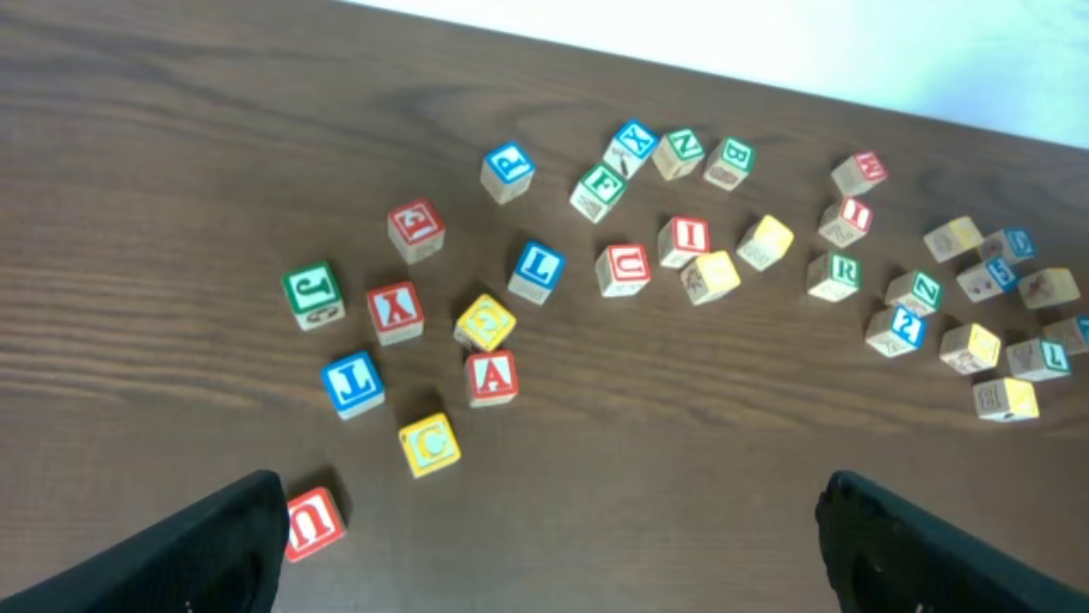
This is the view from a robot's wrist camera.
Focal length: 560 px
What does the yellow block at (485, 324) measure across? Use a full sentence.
The physical width of the yellow block at (485, 324) comes out to 3.0 cm.

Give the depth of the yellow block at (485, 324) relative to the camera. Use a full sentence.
Judging by eye, the yellow block at (485, 324) is 37.4 cm from the camera.

